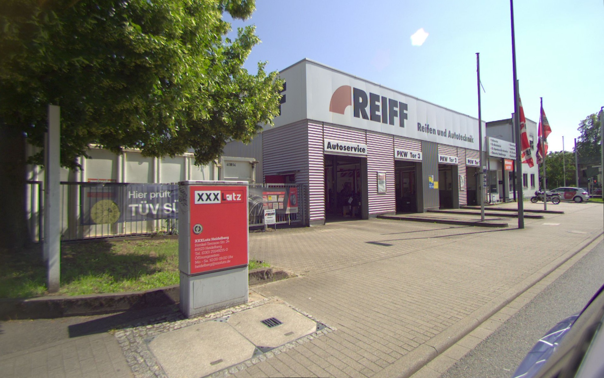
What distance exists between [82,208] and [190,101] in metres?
5.77

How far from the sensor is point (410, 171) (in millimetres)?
26365

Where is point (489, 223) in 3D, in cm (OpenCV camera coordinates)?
(734, 139, 1195)

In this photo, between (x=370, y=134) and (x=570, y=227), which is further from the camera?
(x=370, y=134)

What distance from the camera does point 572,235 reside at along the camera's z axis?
962cm

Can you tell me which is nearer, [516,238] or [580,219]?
[516,238]

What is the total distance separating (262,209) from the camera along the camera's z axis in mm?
11536

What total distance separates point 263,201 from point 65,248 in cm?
610

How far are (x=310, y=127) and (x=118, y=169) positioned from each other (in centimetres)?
722

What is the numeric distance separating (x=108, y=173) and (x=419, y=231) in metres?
9.80

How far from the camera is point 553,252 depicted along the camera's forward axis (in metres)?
7.12

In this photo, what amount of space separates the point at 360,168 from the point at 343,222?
10.6ft

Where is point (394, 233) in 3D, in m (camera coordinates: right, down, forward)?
(3.18, 1.52, 10.32)

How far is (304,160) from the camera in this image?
42.5 feet

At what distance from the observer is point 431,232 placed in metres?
10.3

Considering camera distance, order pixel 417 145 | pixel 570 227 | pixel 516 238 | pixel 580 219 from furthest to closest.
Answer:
pixel 417 145
pixel 580 219
pixel 570 227
pixel 516 238

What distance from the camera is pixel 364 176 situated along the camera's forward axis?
15507 mm

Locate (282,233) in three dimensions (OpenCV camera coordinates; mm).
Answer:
(-523, 1550, 10428)

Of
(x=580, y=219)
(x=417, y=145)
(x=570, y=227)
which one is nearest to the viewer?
(x=570, y=227)

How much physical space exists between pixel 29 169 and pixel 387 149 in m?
14.3

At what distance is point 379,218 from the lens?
15160 mm

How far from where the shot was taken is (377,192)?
51.6ft

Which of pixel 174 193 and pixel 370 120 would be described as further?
pixel 370 120
